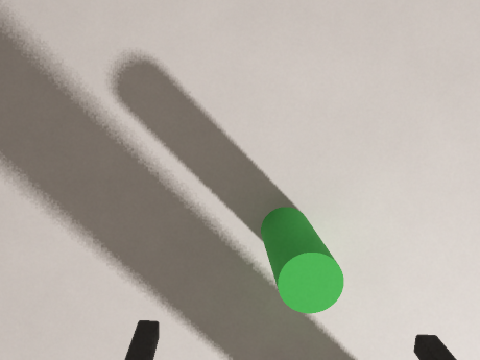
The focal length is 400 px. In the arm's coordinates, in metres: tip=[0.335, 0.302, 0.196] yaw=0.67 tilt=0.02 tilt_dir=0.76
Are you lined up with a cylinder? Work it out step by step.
Cylinder: at (301, 262)
Spot straight below the gripper: (247, 199)
Gap right in the picture ≈ 0.023 m
Gap up in the picture ≈ -0.011 m
Picture right, in the arm's axes = (cos(yaw), sin(yaw)) = (cos(0.67), sin(0.67)) = (0.784, 0.621)
Picture up, in the arm's axes = (-sin(yaw), cos(yaw)) = (-0.621, 0.784)
Move = gap right · picture right + gap up · picture up = 0.023 · (0.784, 0.621) + (-0.011) · (-0.621, 0.784) = (0.025, 0.006) m
Goal = tip + move = (0.335, 0.302) + (0.025, 0.006) = (0.360, 0.308) m
Distance to move = √(0.025² + 0.006²) = 0.026 m
Lined up (within 0.02 m)? 0.026 ≥ 0.02, so no
